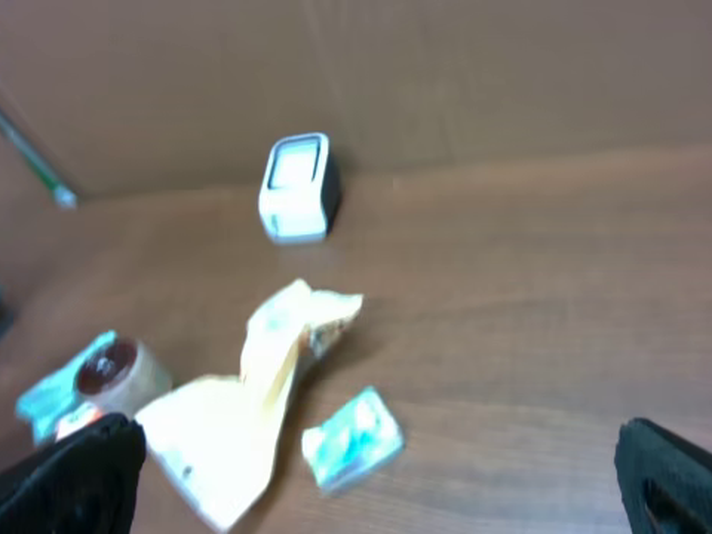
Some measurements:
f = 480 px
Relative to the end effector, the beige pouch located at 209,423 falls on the left.
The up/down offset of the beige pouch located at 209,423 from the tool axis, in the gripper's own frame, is 23 centimetres down.
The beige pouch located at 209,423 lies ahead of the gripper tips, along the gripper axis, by 25 centimetres.
